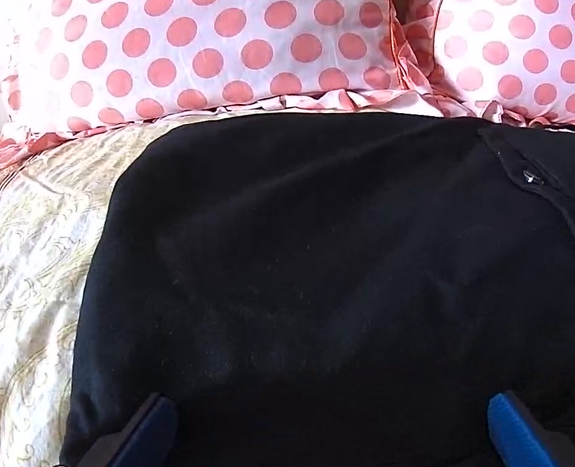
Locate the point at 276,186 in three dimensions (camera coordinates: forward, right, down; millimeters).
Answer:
(183, -6, -23)

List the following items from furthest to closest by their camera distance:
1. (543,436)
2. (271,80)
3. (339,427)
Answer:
(271,80) → (339,427) → (543,436)

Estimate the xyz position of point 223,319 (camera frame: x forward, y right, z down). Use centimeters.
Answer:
(13.4, -2.4, 3.1)

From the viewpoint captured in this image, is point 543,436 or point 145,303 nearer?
point 543,436

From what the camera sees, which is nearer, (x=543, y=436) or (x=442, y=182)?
(x=543, y=436)

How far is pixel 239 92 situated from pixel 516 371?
1.100 ft

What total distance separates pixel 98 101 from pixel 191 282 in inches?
12.18

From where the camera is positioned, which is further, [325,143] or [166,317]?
[325,143]

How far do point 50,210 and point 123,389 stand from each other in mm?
206

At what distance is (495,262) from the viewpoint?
0.464ft

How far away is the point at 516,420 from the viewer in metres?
0.079

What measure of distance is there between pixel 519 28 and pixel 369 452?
1.422 feet

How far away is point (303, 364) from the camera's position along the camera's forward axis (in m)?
0.120

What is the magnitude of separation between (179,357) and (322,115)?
0.171 metres

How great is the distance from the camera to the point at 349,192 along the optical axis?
182mm

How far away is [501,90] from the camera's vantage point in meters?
0.350

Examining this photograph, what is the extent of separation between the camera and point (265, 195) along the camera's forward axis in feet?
0.586

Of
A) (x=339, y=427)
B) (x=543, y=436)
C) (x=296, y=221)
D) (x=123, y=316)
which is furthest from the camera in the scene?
(x=296, y=221)

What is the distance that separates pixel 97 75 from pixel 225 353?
34.8 centimetres

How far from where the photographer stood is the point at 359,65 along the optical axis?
1.154ft

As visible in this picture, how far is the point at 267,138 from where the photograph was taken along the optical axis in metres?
0.209

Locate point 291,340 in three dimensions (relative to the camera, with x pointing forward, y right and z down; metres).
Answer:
(0.127, 0.001, 0.037)

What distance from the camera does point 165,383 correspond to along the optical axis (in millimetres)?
116
